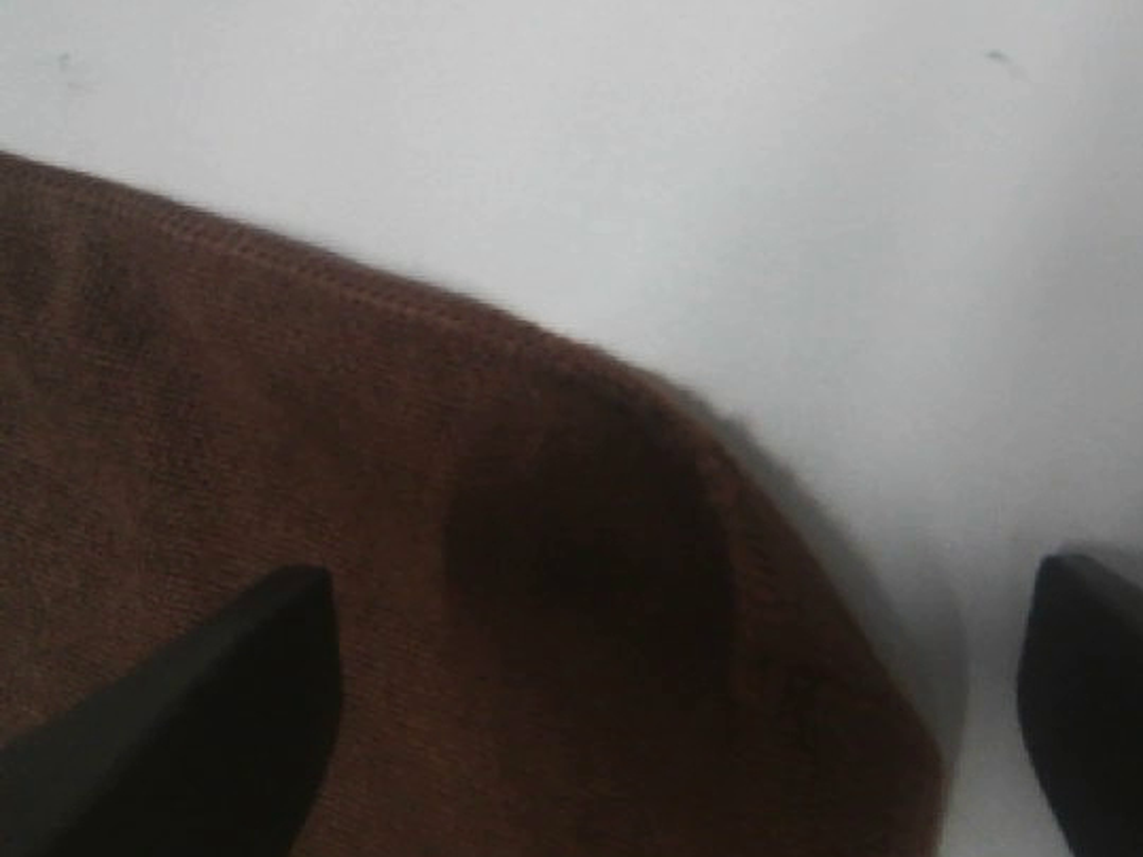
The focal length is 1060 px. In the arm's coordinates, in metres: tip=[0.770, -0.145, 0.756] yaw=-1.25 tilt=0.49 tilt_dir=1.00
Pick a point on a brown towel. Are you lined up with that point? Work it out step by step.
Brown towel: pixel (620, 703)
Spot straight below the gripper: (686, 639)
Gap right in the image ≈ -0.008 m
Gap up in the image ≈ -0.009 m
Image right, in the arm's axes = (cos(yaw), sin(yaw)) = (cos(-1.25), sin(-1.25)) = (0.315, -0.949)
Image up, in the arm's axes = (-sin(yaw), cos(yaw)) = (0.949, 0.315)
Move = gap right × image right + gap up × image up = -0.008 × (0.315, -0.949) + (-0.009) × (0.949, 0.315) = (-0.011, 0.005) m
Goal = tip + move = (0.770, -0.145) + (-0.011, 0.005) = (0.759, -0.140) m
Distance to move = √((-0.011)² + 0.005²) = 0.012 m
Lined up (within 0.02 m)? 0.012 < 0.02, so yes
